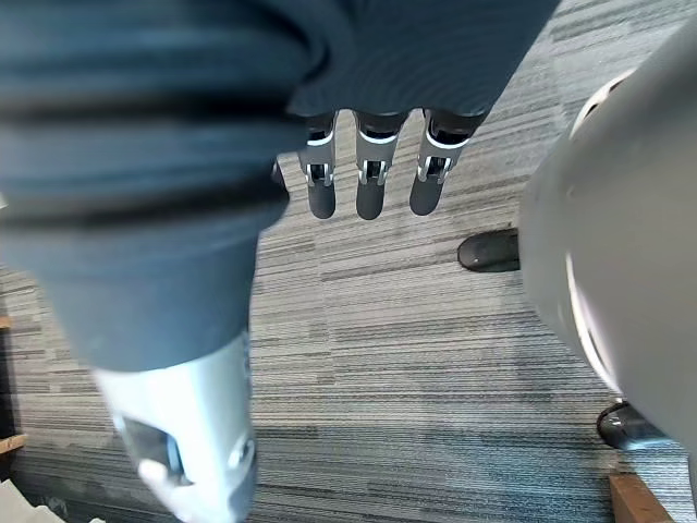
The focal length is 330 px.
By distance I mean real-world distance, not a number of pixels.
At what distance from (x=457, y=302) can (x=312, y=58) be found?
556 millimetres

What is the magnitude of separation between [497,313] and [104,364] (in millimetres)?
575

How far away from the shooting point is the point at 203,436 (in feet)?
0.247

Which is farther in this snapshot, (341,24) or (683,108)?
(683,108)

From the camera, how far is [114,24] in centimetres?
3.9

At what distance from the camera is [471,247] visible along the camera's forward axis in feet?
1.801

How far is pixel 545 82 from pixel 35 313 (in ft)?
4.509

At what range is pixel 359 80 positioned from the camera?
0.258ft

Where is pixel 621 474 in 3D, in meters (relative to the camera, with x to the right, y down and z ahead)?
(0.436, 0.310, 0.500)

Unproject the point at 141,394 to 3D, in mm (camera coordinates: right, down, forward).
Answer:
(-42, 26, 70)

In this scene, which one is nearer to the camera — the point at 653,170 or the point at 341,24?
the point at 341,24

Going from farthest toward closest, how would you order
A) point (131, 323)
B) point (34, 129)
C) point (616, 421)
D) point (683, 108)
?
point (616, 421), point (683, 108), point (131, 323), point (34, 129)

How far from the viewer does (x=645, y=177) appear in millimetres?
160

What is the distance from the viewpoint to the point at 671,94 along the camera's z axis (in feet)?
0.474

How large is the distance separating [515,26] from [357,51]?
0.034 m

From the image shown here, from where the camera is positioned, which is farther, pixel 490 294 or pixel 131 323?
pixel 490 294

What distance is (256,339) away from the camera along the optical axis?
2.313 ft

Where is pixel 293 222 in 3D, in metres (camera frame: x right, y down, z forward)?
(-0.094, -0.105, 0.667)

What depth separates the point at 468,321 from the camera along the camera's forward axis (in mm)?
565

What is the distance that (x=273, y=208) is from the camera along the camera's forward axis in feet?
0.204

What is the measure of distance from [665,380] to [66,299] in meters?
0.245

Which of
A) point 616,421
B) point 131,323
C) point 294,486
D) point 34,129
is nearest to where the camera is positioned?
point 34,129

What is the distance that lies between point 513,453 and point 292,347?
1.431 feet
